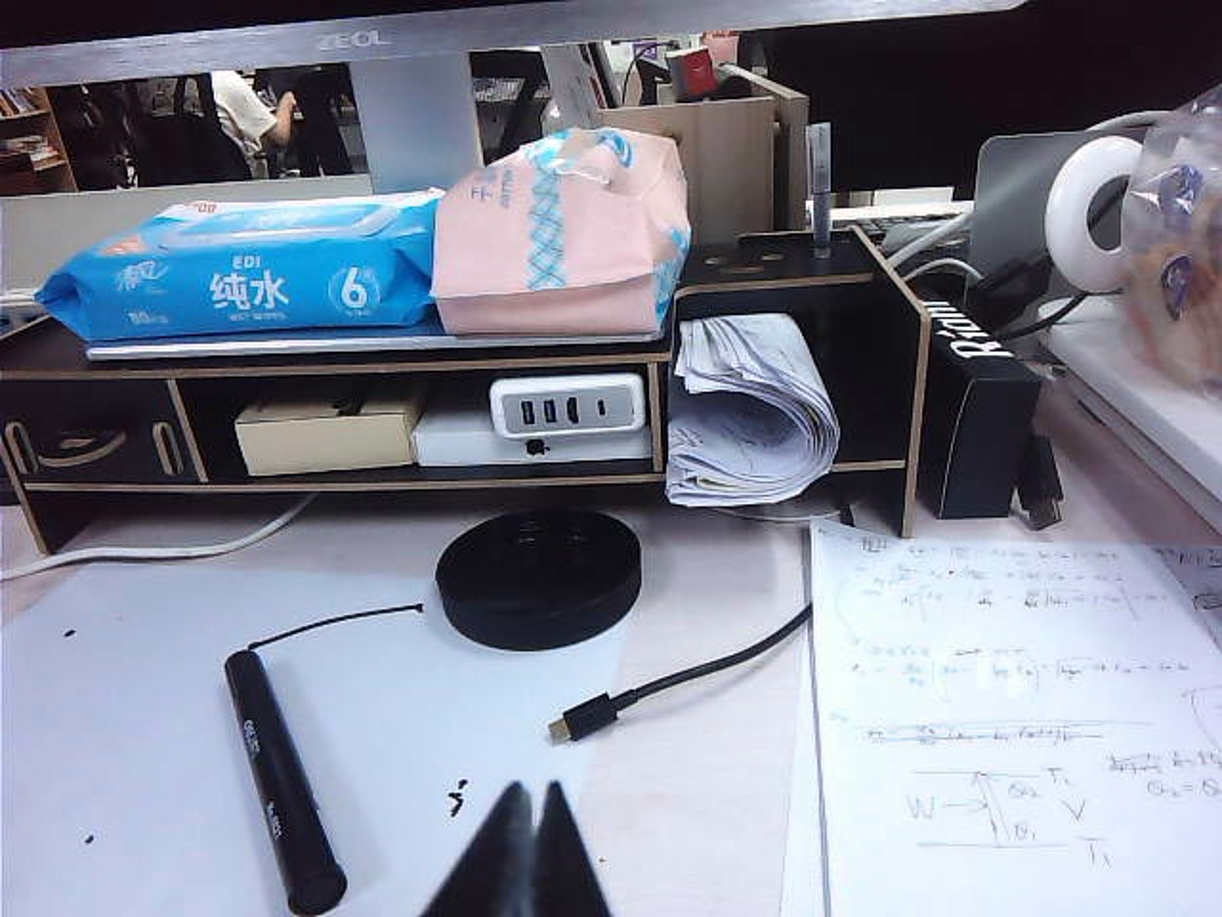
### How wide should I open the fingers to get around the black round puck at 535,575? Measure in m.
0.097 m

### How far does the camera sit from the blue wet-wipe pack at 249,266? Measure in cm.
42.2 cm

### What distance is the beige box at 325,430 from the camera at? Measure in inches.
17.9 in

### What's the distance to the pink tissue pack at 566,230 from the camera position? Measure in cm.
40.5 cm

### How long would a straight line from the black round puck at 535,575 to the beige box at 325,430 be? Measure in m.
0.137 m

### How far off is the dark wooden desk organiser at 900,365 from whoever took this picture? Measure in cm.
44.3 cm

